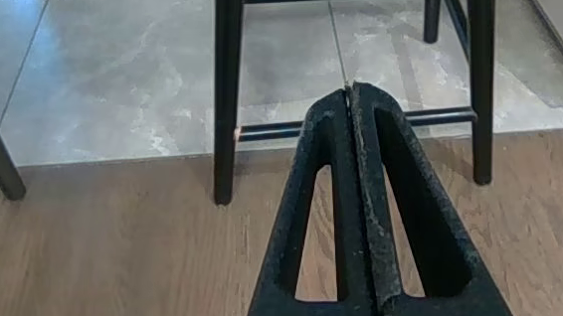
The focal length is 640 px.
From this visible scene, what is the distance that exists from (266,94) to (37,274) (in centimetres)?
49.1

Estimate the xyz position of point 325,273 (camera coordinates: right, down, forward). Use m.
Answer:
(0.062, 0.160, 0.894)

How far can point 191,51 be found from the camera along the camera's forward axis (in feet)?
4.131

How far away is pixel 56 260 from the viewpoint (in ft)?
3.064

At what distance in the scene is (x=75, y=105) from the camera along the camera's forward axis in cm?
116.1

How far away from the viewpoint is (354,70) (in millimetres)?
1203

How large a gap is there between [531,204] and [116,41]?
0.849 m

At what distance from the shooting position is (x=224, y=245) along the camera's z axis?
3.068 feet

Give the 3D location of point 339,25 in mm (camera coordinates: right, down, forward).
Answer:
(120, -275, 1300)

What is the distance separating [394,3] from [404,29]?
0.096 m

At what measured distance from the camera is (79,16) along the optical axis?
136.0cm

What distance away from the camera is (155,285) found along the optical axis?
896 mm

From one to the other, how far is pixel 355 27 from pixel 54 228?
2.298 feet

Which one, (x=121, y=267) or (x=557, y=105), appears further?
(x=557, y=105)

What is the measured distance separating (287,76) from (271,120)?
12.6cm

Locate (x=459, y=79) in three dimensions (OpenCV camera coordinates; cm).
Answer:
(33.0, -14.8, 116.8)

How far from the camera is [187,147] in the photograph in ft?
3.527

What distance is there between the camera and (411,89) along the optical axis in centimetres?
115.2

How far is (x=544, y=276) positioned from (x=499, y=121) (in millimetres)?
309
